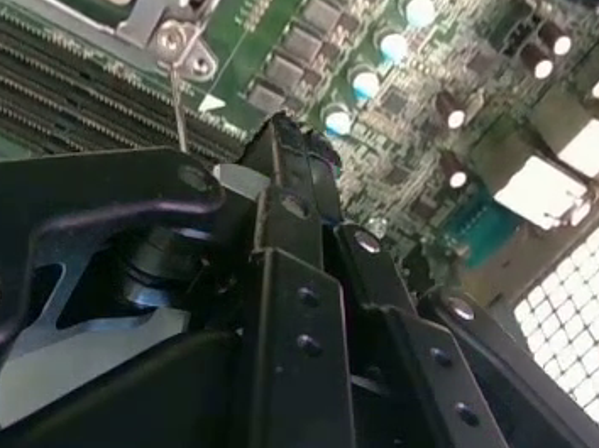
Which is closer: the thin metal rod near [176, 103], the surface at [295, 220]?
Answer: surface at [295, 220]
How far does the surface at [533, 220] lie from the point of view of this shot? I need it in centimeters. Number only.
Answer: 20.5
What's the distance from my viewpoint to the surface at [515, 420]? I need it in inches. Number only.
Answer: 4.1
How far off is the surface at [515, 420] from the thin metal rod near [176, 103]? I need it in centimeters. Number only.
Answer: 14.1
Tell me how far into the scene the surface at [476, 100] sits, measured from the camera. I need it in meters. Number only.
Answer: 0.211
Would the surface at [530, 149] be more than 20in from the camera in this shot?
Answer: No.
